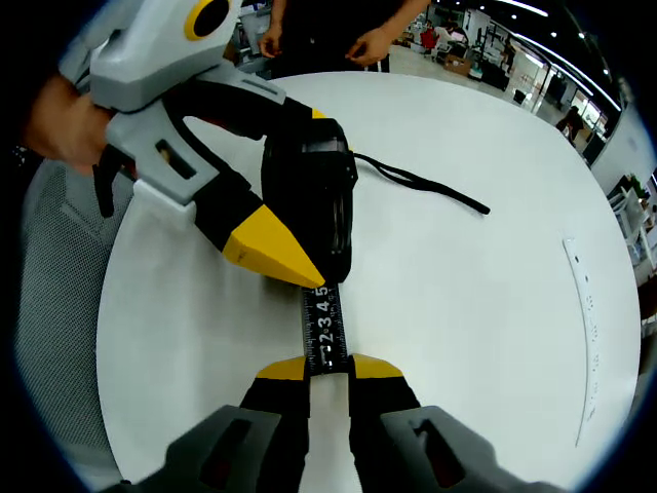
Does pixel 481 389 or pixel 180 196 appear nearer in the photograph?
pixel 180 196

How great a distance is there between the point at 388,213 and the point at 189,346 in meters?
0.18

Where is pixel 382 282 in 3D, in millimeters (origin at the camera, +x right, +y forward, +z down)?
(34, 142, 20)

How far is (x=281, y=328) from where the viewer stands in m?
0.13

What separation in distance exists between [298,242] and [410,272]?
82mm

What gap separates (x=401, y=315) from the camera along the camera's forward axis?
0.431 ft

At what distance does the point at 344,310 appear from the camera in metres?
0.14

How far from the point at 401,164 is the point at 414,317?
0.14 meters

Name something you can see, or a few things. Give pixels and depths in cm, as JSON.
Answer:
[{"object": "case", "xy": [308, 196], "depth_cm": 9.3}]

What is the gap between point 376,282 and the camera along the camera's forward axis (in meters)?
0.14

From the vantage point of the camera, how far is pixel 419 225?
0.527 feet

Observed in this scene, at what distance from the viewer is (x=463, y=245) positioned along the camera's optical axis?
151 millimetres

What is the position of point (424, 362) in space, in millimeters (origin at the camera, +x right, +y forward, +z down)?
(59, 117, 69)

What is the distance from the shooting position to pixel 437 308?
0.13 meters

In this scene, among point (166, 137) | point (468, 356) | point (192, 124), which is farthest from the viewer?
point (192, 124)

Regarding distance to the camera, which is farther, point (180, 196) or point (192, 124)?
point (192, 124)

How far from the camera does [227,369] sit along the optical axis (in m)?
0.12

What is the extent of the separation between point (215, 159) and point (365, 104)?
263 millimetres
